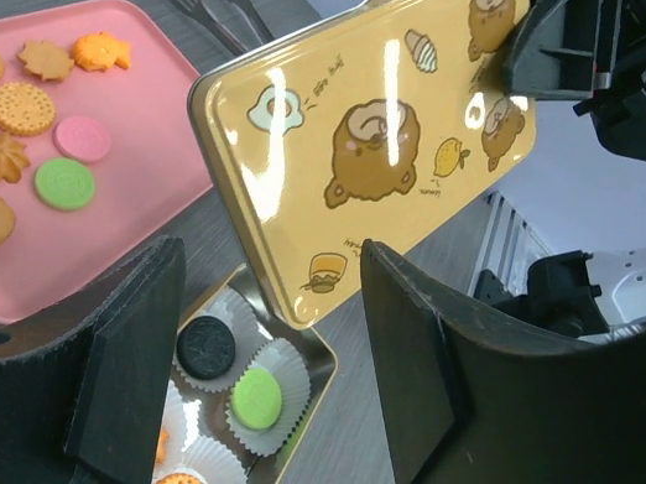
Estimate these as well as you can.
| viewer distance to the black cookie located at (207, 345) | 36.4 cm |
| the black cookie located at (207, 345) grip opening | 4.7 cm |
| the green cookie located at (254, 397) depth value | 36.8 cm |
| 3D dist the yellow bear-printed tin lid located at (380, 138) to the green cookie located at (254, 397) | 25.1 cm |
| the pink tray-the yellow bear-printed tin lid closer to camera | the yellow bear-printed tin lid |
| the green cookie located at (254, 397) est. width | 4.2 cm |
